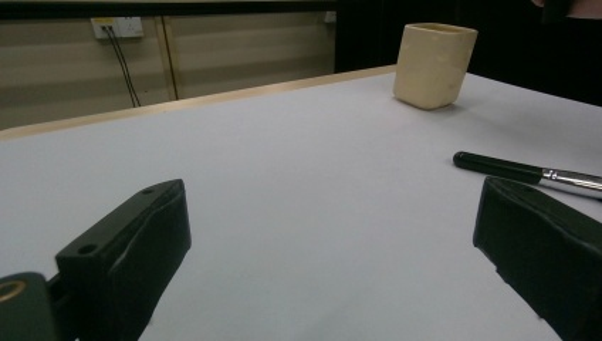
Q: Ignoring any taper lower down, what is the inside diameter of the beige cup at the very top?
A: 8.2 cm.
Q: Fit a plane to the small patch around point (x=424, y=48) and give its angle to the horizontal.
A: 90°.
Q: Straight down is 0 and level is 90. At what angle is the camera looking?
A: 58°.
